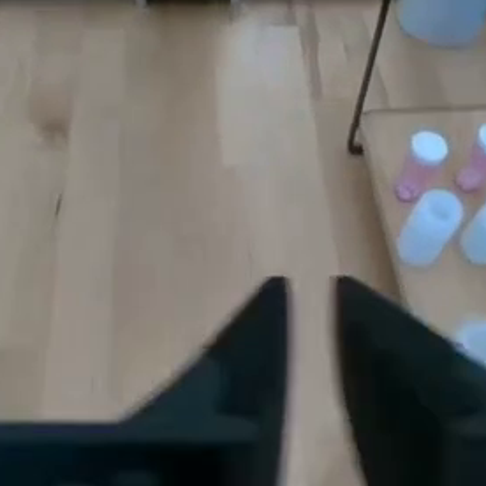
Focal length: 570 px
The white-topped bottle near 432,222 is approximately 3.2 centimeters in width.
